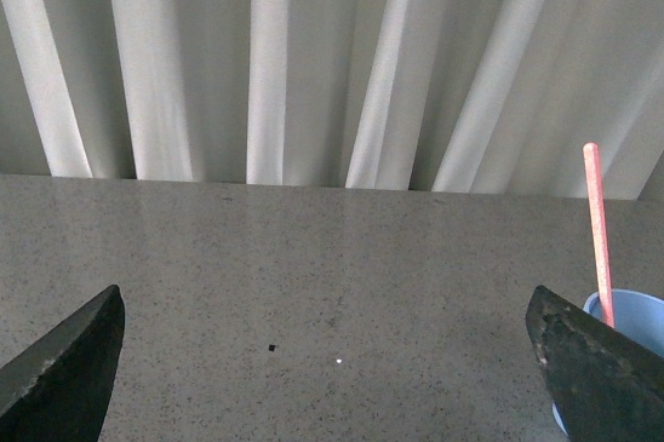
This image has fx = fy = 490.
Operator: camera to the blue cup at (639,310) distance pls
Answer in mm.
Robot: 347
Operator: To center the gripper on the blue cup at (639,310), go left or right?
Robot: right
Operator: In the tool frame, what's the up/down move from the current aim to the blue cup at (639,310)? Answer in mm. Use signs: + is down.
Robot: +172
